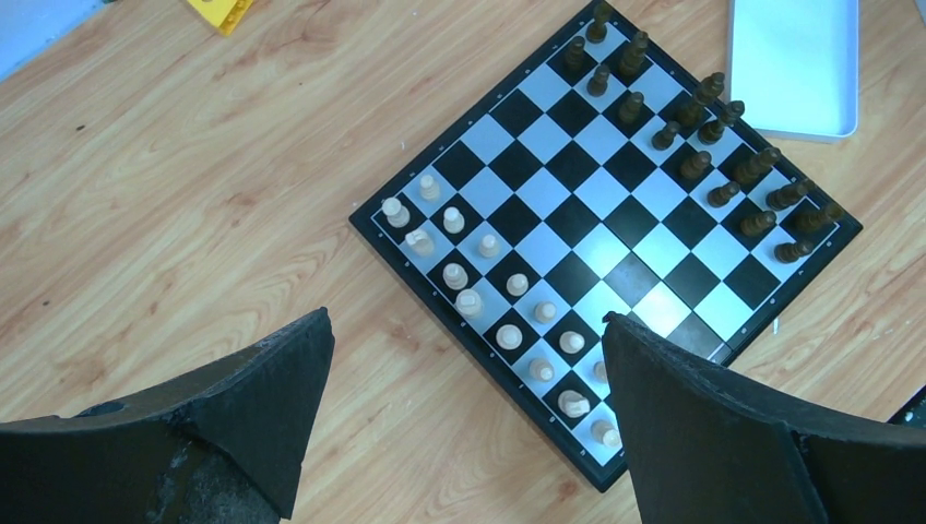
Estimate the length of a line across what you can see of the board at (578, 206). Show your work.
Actual span ≈ 27.9 cm
Opposite edges: (476, 104), (731, 359)
Apparent span = sqrt((731 - 476)^2 + (359 - 104)^2) = 361 px
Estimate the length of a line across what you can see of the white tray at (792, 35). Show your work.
Actual span ≈ 10.4 cm
Opposite edges: (728, 70), (858, 70)
Apparent span = 858 - 728 = 130 px
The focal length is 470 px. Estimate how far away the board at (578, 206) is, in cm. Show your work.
Distance = focal length * actual span / apparent span = 470 * 27.9 / 361 = 36.3 cm
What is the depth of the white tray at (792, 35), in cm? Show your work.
Distance = focal length * actual span / apparent span = 470 * 10.4 / 130 = 37.6 cm
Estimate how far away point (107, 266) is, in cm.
39.5
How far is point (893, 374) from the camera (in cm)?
35.3
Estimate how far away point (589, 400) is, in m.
0.345
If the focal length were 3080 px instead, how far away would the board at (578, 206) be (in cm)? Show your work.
Distance = focal length * actual span / apparent span = 3080 * 27.9 / 361 = 238.0 cm
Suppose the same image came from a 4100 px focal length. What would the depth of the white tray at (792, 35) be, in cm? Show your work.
Distance = focal length * actual span / apparent span = 4100 * 10.4 / 130 = 328.0 cm
